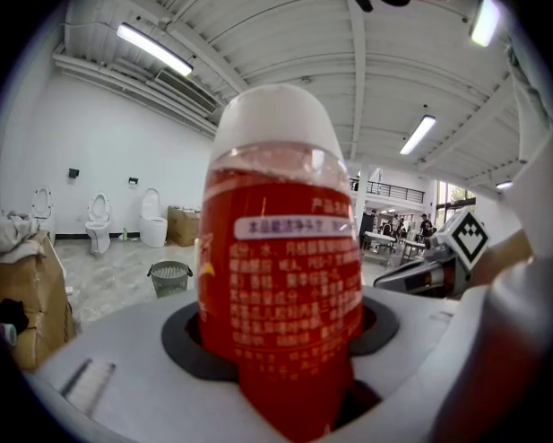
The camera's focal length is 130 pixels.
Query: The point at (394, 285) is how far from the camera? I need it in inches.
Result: 5.9 inches
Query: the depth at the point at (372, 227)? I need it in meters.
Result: 3.244 meters
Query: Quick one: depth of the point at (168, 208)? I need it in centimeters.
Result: 235.4 centimeters
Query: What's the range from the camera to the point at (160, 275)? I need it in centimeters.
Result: 98.3 centimeters
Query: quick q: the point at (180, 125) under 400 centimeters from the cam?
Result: yes
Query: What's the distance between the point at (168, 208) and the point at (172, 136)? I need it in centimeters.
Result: 147.8 centimeters
